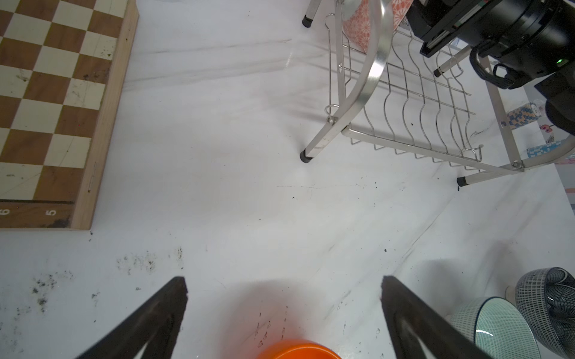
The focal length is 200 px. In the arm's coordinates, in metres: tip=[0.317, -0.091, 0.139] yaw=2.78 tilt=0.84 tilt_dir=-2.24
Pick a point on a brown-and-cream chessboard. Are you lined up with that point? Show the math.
Brown-and-cream chessboard: at (47, 109)
Going straight down, the gripper lands at: (244, 265)
Offset right in the image ≈ -0.175 m
Offset up in the image ≈ 0.119 m
Image right, in the arm's axes = (cos(yaw), sin(yaw)) = (cos(2.78), sin(2.78)) = (-0.935, 0.354)
Image up, in the arm's axes = (-sin(yaw), cos(yaw)) = (-0.354, -0.935)
Move = offset right * image right + offset up * image up = -0.175 * (-0.935, 0.354) + 0.119 * (-0.354, -0.935) = (0.121, -0.173) m
New position = tip + move = (0.317, -0.091) + (0.121, -0.173) = (0.438, -0.264) m
Distance to move = sqrt(0.121^2 + (-0.173)^2) = 0.211 m
Lined up (within 0.02 m)? 0.211 >= 0.02, so no
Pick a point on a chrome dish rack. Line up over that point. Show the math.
Chrome dish rack: at (404, 93)
Going straight down, the gripper lands at: (244, 265)
Offset right in the image ≈ 0.279 m
Offset up in the image ≈ 0.272 m
Image right, in the arm's axes = (cos(yaw), sin(yaw)) = (cos(2.78), sin(2.78)) = (-0.935, 0.354)
Image up, in the arm's axes = (-sin(yaw), cos(yaw)) = (-0.354, -0.935)
Move = offset right * image right + offset up * image up = 0.279 * (-0.935, 0.354) + 0.272 * (-0.354, -0.935) = (-0.357, -0.156) m
New position = tip + move = (0.317, -0.091) + (-0.357, -0.156) = (-0.040, -0.247) m
Distance to move = sqrt((-0.357)^2 + (-0.156)^2) = 0.390 m
Lined up before moving (within 0.02 m)? 0.390 >= 0.02, so no
